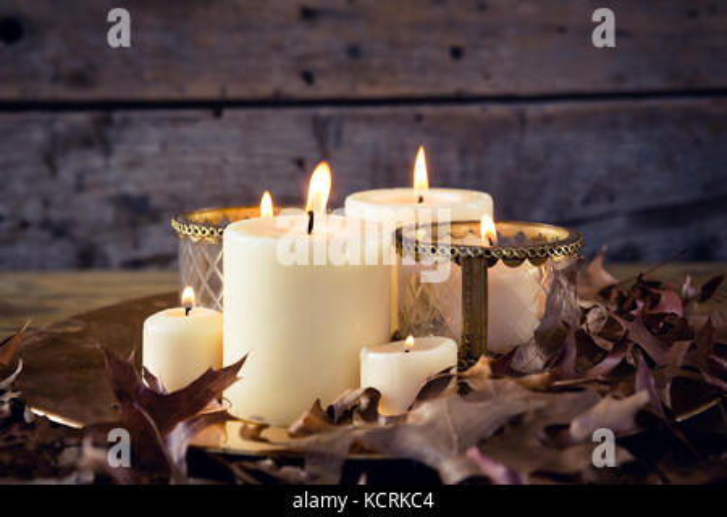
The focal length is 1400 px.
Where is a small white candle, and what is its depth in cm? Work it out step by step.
Location: (511, 298)
Opposite edges: (490, 217), (517, 344)
Apparent size = √((517 - 490)² + (344 - 217)²) = 130 px
Real size ≈ 6.1 cm
Distance = focal length × real size / apparent size = 1400 × 6.1 / 130 = 65.7 cm
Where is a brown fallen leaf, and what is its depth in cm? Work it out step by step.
Location: (159, 419)
Opposite edges: (83, 459), (244, 359)
Apparent size = √((244 - 83)² + (459 - 359)²) = 190 px
Real size ≈ 7.9 cm
Distance = focal length × real size / apparent size = 1400 × 7.9 / 190 = 58.2 cm
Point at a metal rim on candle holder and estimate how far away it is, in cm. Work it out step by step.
Location: (491, 252)
Opposite edges: (396, 243), (582, 244)
Apparent size = √((582 - 396)² + (244 - 243)²) = 186 px
Real size ≈ 8.4 cm
Distance = focal length × real size / apparent size = 1400 × 8.4 / 186 = 63.2 cm
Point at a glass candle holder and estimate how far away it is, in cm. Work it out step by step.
Location: (480, 281)
Opposite edges: (399, 296), (575, 259)
Apparent size = √((575 - 399)² + (296 - 259)²) = 180 px
Real size ≈ 8.3 cm
Distance = focal length × real size / apparent size = 1400 × 8.3 / 180 = 64.6 cm
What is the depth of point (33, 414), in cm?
61.3
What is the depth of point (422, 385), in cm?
60.5
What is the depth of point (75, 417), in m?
0.606
